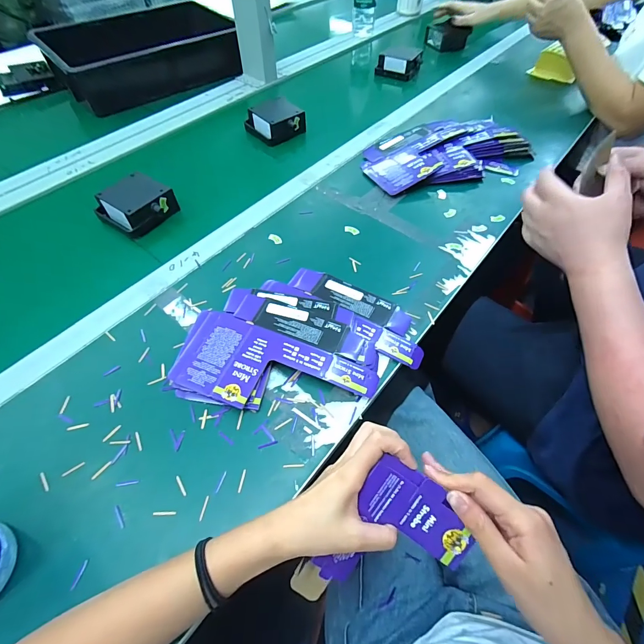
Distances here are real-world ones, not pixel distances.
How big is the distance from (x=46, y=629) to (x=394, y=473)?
0.260 metres

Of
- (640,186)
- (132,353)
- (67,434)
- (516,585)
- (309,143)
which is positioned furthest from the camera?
(309,143)

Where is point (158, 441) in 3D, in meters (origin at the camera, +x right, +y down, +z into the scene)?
(-0.164, 0.120, 0.349)

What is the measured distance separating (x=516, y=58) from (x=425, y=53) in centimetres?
23.7

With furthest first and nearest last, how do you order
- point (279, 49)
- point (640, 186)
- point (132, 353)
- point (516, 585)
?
point (279, 49), point (640, 186), point (132, 353), point (516, 585)

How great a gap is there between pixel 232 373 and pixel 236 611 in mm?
746

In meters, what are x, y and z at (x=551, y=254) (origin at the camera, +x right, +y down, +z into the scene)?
(0.294, -0.086, 0.444)

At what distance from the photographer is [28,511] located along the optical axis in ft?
1.025

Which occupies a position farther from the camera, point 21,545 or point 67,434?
point 67,434

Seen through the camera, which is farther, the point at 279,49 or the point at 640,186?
the point at 279,49

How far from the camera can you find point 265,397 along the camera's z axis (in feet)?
1.233

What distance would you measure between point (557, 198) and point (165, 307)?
50.3 centimetres

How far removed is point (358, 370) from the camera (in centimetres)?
38.3

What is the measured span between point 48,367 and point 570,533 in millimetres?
1201

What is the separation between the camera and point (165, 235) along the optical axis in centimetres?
56.1

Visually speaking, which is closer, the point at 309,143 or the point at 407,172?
the point at 407,172

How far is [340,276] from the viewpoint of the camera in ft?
1.540

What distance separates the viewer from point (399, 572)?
0.408 metres

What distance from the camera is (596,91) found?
68.5cm

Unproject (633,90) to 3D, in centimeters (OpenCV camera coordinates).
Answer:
(58.3, -43.4, 64.8)

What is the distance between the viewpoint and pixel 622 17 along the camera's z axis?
94.7 cm

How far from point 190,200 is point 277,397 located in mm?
450

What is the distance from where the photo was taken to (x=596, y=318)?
381 mm
